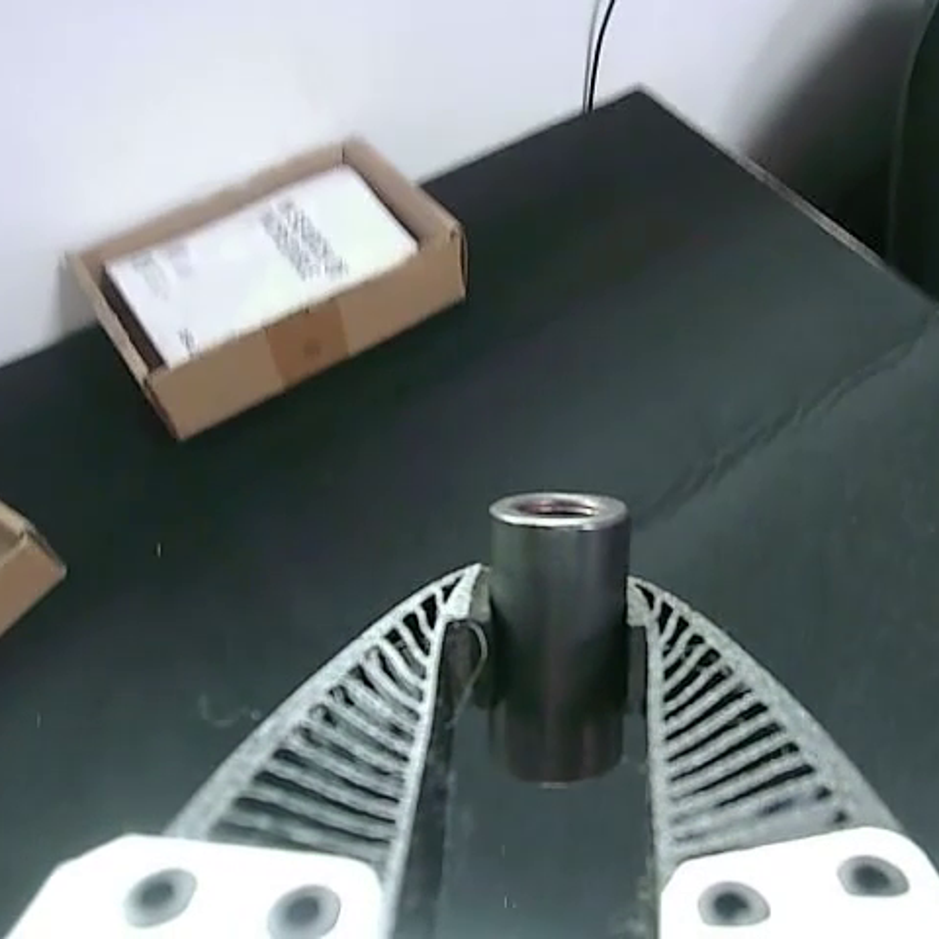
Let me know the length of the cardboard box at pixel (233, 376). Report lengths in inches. 7.4
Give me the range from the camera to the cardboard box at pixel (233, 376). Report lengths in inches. 18.4
